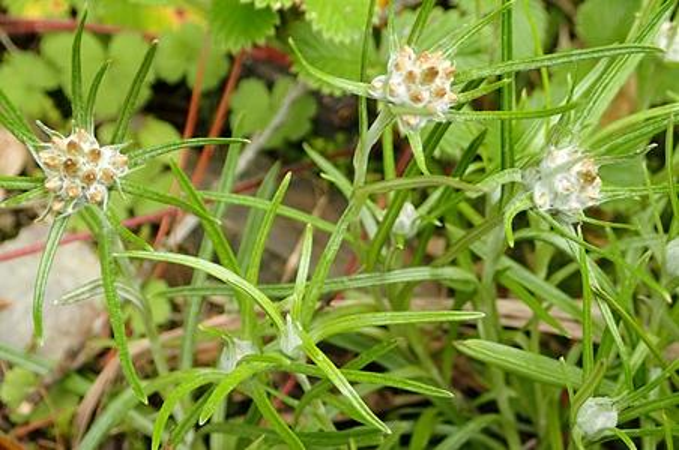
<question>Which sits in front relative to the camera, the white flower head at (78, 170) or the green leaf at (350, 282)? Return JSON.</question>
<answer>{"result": "white flower head"}</answer>
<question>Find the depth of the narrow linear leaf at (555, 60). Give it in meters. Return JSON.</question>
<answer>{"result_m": 0.248}</answer>
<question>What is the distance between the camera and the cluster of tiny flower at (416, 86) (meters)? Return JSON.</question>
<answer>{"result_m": 0.239}</answer>
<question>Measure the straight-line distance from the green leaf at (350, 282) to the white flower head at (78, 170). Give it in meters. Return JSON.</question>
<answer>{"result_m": 0.059}</answer>
